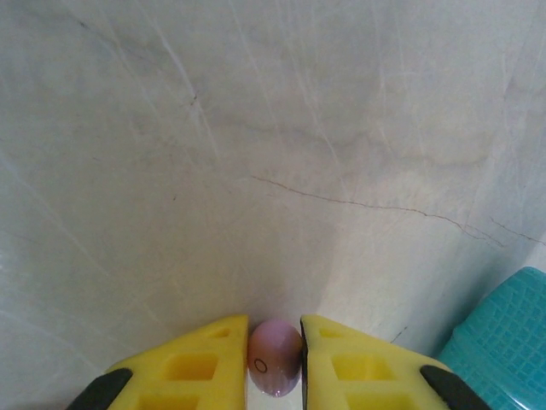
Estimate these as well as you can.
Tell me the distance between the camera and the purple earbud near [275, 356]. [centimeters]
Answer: The camera is separated from the purple earbud near [275, 356] by 8.3 cm.
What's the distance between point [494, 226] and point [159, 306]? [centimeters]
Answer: Straight-line distance, point [494, 226] to point [159, 306]: 12.1 cm.
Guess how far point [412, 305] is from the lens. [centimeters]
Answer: Point [412, 305] lies at roughly 12.5 cm from the camera.
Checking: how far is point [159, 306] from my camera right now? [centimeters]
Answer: In camera coordinates, point [159, 306] has a depth of 8.1 cm.
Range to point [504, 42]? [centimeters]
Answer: Seen from the camera, point [504, 42] lies at a depth of 9.1 cm.
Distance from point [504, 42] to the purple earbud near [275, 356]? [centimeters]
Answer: A string stretched from the purple earbud near [275, 356] to point [504, 42] would measure 10.4 cm.
